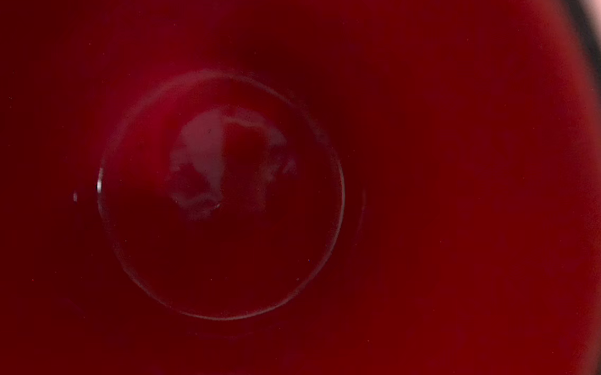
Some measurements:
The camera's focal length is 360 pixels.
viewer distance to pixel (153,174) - 10 cm
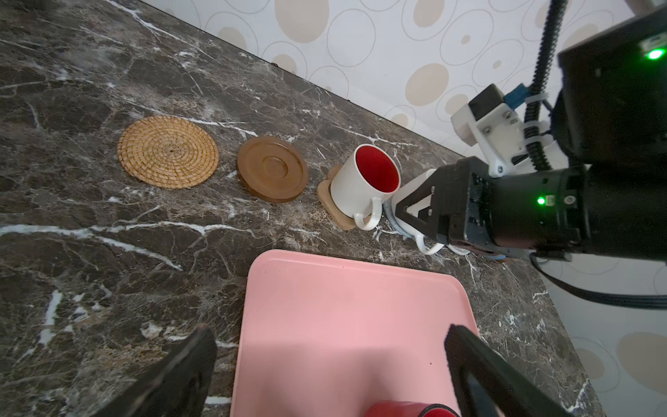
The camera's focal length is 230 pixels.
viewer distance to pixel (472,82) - 59 cm
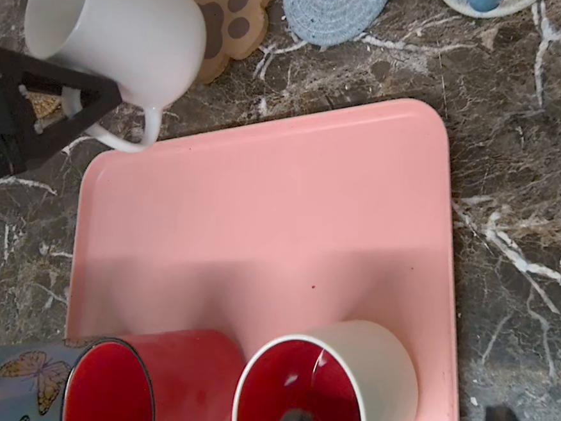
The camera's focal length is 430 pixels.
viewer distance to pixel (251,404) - 27 cm
